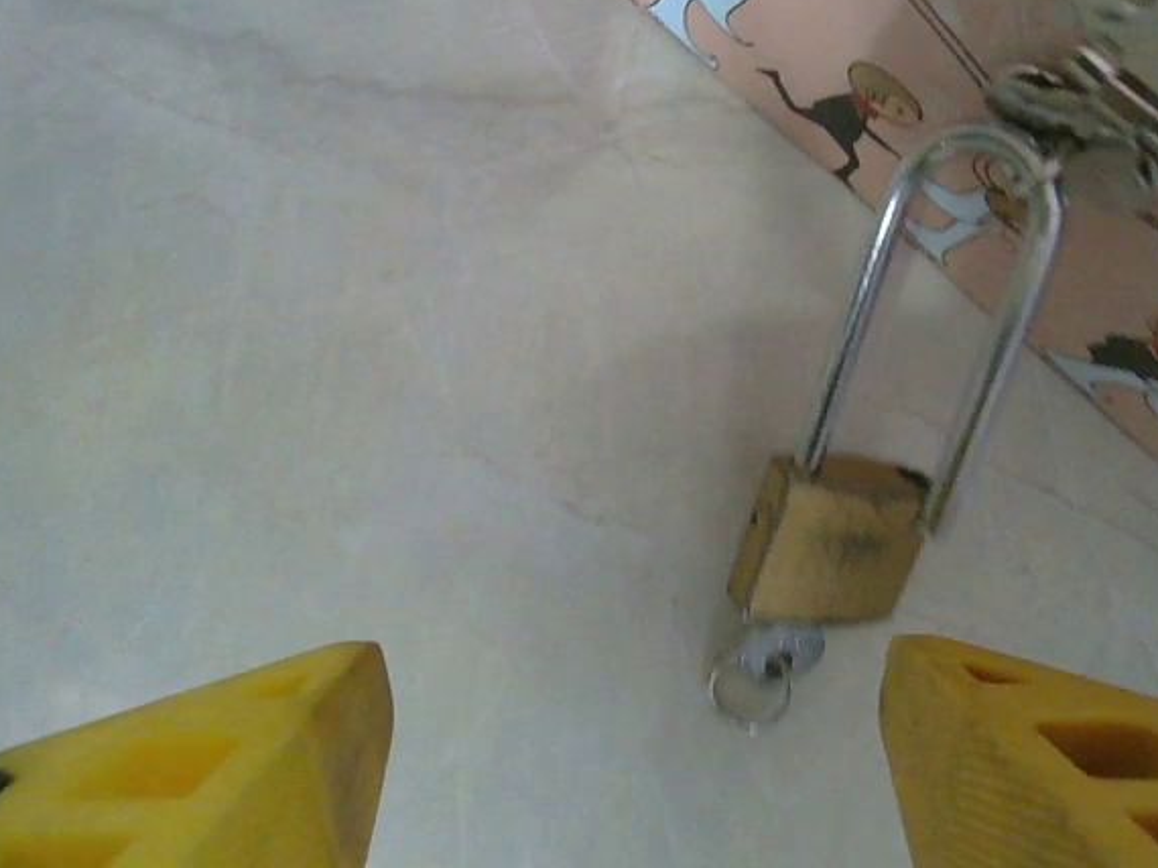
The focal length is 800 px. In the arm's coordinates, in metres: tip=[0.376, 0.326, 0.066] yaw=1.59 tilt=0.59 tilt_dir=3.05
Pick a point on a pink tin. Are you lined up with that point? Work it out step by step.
Pink tin: pixel (835, 5)
Going straight down, the gripper lands at: (614, 616)
Error right in the picture ≈ 0.028 m
Error up in the picture ≈ 0.085 m
Picture right, in the arm's axes = (cos(yaw), sin(yaw)) = (cos(1.59), sin(1.59)) = (-0.019, 1.000)
Picture up, in the arm's axes = (-sin(yaw), cos(yaw)) = (-1.000, -0.019)
Move = error right × picture right + error up × picture up = 0.028 × (-0.019, 1.000) + 0.085 × (-1.000, -0.019) = (-0.086, 0.026) m
Goal = tip + move = (0.376, 0.326) + (-0.086, 0.026) = (0.290, 0.352) m
Distance to move = √((-0.086)² + 0.026²) = 0.090 m
Lined up (within 0.02 m)? 0.090 ≥ 0.02, so no
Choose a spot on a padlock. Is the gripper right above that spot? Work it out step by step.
Padlock: pixel (835, 539)
Going straight down, the gripper lands at: (614, 616)
Error right in the picture ≈ 0.033 m
Error up in the picture ≈ 0.013 m
Picture right, in the arm's axes = (cos(yaw), sin(yaw)) = (cos(1.59), sin(1.59)) = (-0.019, 1.000)
Picture up, in the arm's axes = (-sin(yaw), cos(yaw)) = (-1.000, -0.019)
Move = error right × picture right + error up × picture up = 0.033 × (-0.019, 1.000) + 0.013 × (-1.000, -0.019) = (-0.014, 0.033) m
Goal = tip + move = (0.376, 0.326) + (-0.014, 0.033) = (0.362, 0.359) m
Distance to move = √((-0.014)² + 0.033²) = 0.036 m
Lined up (within 0.02 m)? 0.036 ≥ 0.02, so no
